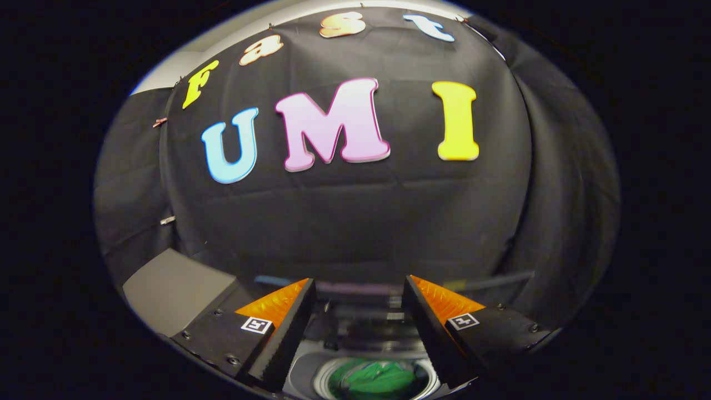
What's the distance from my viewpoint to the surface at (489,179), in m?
about 0.538 meters
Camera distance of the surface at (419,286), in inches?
about 4.8 inches
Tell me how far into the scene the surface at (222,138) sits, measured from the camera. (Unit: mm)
about 535 millimeters
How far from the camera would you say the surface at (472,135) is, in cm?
about 49.1 centimeters
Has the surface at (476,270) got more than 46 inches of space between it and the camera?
nope
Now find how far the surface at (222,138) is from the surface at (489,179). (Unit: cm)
about 106.1 centimeters
